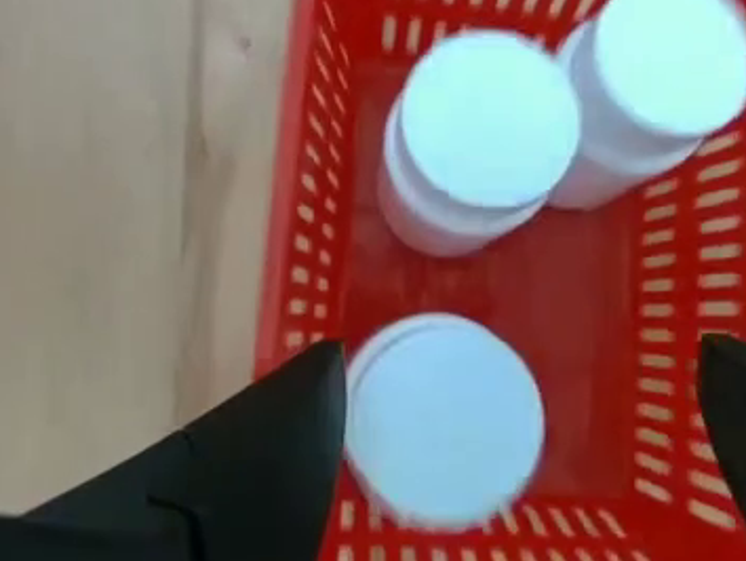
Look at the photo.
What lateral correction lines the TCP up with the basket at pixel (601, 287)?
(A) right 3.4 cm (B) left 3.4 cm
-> A
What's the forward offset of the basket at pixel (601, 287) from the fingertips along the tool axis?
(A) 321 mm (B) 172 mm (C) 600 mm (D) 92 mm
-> D
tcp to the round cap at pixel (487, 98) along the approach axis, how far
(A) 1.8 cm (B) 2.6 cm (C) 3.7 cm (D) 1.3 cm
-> C
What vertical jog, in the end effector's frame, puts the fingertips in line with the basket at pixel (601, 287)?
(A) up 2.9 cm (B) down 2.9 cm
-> B
